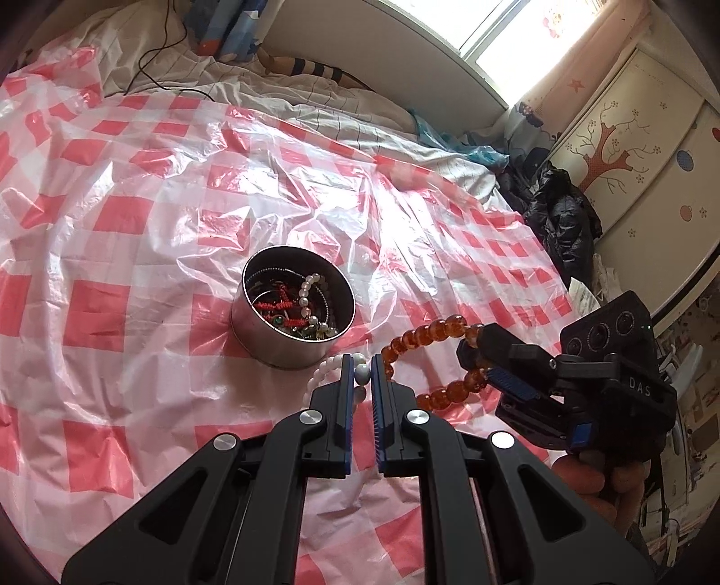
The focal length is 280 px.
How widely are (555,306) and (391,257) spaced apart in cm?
51.2

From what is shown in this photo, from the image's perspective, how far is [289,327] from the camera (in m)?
0.215

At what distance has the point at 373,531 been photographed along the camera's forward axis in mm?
155

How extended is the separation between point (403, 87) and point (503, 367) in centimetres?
114.8

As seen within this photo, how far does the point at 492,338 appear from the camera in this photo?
0.377 feet

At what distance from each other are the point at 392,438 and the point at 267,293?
0.587 feet

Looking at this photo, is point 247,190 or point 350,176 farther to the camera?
point 350,176

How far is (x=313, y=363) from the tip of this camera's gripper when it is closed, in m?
0.105

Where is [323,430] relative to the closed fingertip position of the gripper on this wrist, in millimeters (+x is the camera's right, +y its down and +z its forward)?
(-10, 7, -54)

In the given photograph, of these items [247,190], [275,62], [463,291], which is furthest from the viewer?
[275,62]

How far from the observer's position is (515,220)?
30.74 inches

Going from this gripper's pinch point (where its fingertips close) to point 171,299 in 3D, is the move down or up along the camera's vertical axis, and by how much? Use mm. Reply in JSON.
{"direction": "up", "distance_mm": 30}

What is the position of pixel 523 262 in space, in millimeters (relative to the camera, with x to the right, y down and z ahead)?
(461, -86, 672)

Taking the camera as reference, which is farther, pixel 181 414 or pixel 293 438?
pixel 181 414

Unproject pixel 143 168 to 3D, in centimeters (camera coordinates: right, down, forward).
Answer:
(-25.1, -14.7, 22.7)

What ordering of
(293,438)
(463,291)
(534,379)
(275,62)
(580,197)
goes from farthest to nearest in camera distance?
1. (580,197)
2. (275,62)
3. (463,291)
4. (534,379)
5. (293,438)

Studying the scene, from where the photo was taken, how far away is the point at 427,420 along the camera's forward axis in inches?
3.03

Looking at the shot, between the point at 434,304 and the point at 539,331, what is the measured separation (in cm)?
35.2

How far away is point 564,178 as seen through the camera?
2.667 feet

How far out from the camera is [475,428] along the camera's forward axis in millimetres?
262

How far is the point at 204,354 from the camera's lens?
0.596 ft

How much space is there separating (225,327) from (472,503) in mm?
209

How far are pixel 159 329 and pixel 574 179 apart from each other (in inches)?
75.46

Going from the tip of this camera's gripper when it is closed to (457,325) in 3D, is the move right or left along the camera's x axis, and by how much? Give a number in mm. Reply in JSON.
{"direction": "right", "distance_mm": 47}

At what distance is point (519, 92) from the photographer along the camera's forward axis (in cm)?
91.1

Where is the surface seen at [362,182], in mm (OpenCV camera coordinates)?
(9, -201, 476)

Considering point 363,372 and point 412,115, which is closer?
point 363,372
